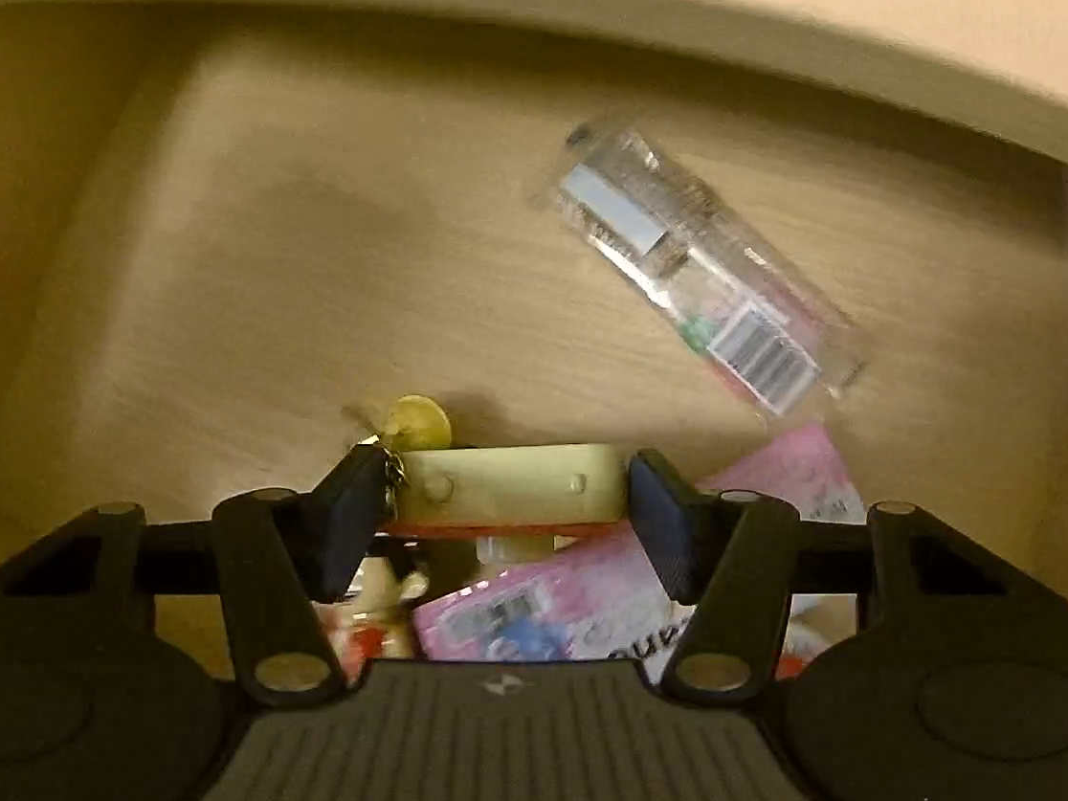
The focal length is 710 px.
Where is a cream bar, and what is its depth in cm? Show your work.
Location: (511, 482)
Opposite edges: (507, 446), (509, 535)
Span in pixels = sqrt((509 - 507)**2 + (535 - 446)**2) = 89 px
Real span ~ 1.9 cm
Depth = focal length * real span / span in pixels = 710 * 1.9 / 89 = 15.2 cm
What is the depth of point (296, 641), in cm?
6.1
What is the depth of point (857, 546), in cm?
8.2
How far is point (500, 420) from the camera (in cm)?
20.8
